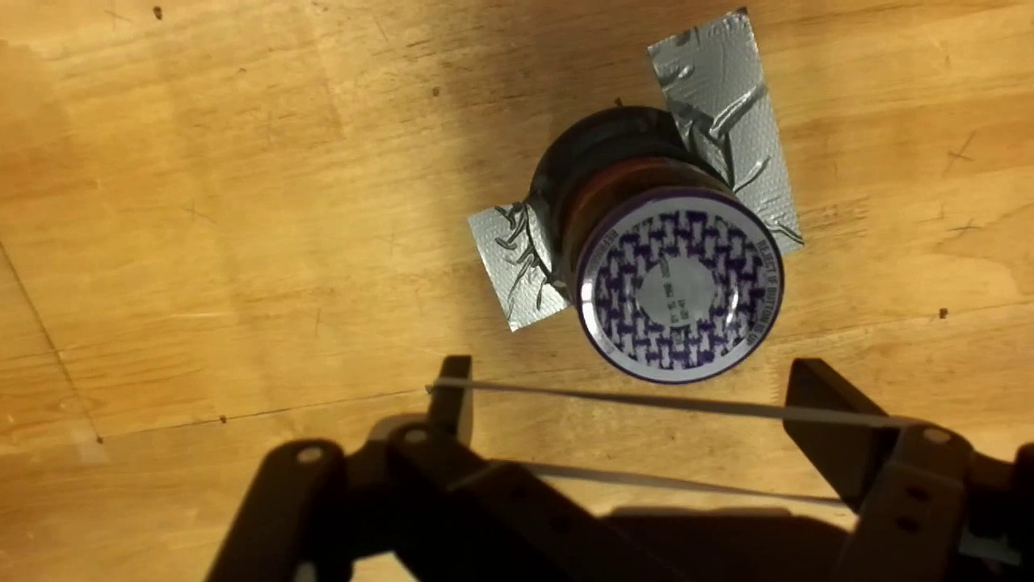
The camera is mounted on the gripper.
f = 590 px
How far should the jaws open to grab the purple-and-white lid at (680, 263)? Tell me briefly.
The purple-and-white lid at (680, 263): about 2.5 inches.
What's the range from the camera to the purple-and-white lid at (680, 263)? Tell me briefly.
Roughly 7.4 inches from the viewpoint.
